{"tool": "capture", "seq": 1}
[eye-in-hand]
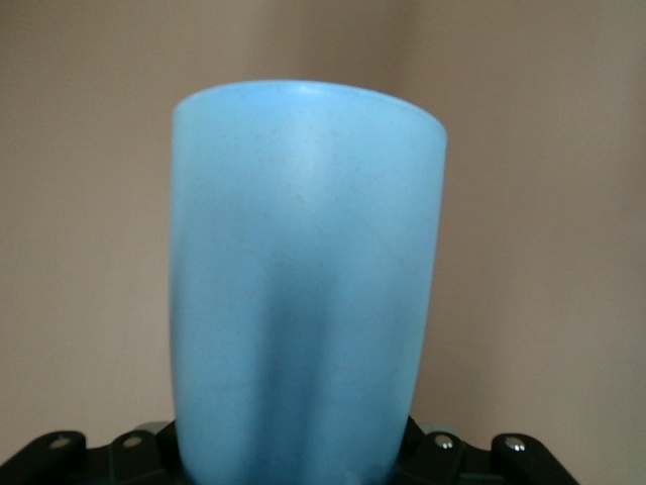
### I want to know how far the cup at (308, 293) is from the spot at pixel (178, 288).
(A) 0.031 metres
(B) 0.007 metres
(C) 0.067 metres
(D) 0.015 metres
(A) 0.031 metres

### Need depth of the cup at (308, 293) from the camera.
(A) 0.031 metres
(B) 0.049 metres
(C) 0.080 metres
(C) 0.080 metres

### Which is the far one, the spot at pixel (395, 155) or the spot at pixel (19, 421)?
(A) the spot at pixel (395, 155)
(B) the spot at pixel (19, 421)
(B) the spot at pixel (19, 421)

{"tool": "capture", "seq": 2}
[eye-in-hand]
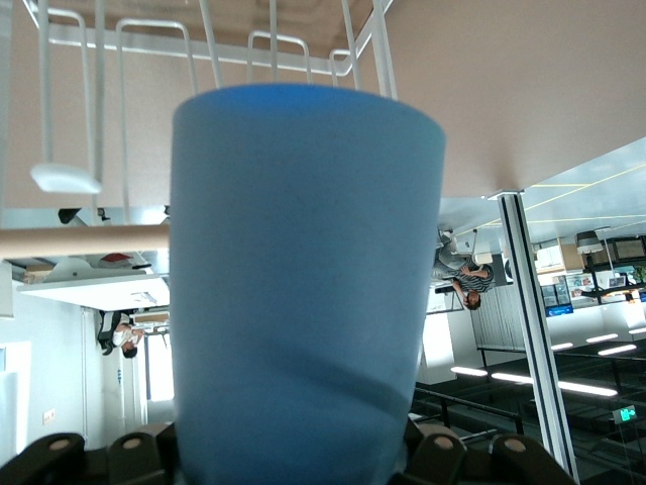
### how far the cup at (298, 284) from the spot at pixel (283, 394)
0.025 metres.

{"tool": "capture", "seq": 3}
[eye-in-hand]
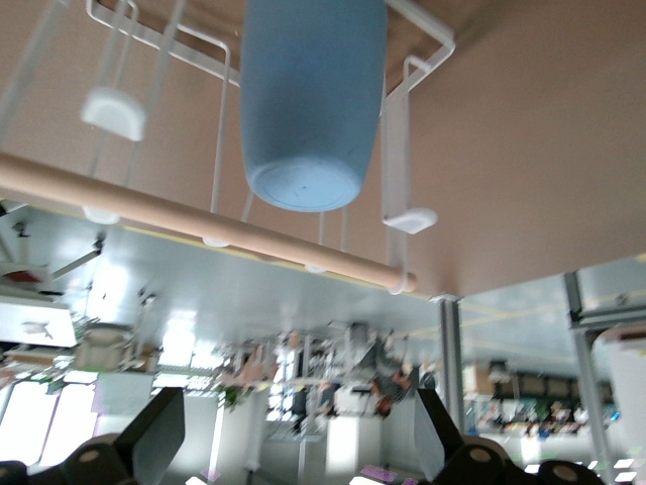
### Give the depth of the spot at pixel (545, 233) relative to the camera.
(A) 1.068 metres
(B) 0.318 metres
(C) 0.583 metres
(C) 0.583 metres

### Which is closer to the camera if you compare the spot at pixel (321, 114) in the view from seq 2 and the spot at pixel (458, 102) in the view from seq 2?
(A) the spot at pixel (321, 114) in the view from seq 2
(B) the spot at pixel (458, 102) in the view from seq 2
(A) the spot at pixel (321, 114) in the view from seq 2

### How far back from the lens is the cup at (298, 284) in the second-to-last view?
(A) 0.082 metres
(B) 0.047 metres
(A) 0.082 metres

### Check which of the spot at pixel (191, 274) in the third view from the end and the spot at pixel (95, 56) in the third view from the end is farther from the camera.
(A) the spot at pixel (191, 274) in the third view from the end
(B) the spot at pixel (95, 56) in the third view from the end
(B) the spot at pixel (95, 56) in the third view from the end

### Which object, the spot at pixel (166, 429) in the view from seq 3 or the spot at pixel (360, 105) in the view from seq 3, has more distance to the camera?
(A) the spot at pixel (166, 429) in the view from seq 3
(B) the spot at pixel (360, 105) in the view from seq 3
(B) the spot at pixel (360, 105) in the view from seq 3

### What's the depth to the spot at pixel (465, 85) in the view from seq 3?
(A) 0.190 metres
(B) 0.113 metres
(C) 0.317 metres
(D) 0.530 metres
(C) 0.317 metres

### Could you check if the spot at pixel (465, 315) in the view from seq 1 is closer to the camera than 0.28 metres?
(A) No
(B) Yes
(A) No

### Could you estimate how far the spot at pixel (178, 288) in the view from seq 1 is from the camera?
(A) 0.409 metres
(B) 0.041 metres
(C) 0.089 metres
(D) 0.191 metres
(C) 0.089 metres

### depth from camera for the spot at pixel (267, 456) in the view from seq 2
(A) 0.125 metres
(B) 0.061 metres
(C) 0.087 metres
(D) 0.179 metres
(C) 0.087 metres

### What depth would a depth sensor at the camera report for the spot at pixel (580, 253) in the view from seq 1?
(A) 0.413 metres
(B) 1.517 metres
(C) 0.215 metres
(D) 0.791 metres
(A) 0.413 metres

